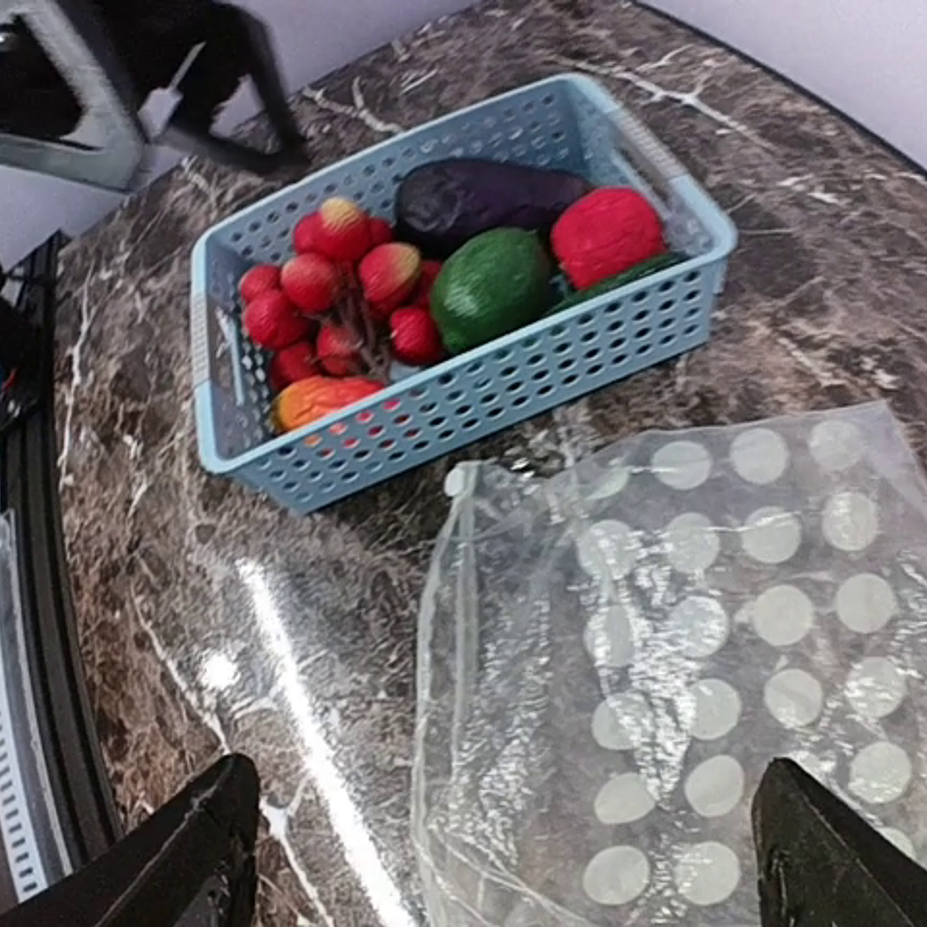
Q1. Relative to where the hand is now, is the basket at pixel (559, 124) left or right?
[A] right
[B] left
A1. A

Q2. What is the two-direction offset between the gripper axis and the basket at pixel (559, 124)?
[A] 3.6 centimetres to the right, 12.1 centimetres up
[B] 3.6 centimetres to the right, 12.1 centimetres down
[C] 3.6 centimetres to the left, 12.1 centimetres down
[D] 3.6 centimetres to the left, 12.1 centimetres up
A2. A

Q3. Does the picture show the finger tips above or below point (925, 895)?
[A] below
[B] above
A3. B

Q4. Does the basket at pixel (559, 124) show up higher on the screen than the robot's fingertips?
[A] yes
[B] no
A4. A

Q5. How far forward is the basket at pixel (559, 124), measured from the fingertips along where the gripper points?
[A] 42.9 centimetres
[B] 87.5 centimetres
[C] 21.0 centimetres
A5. A

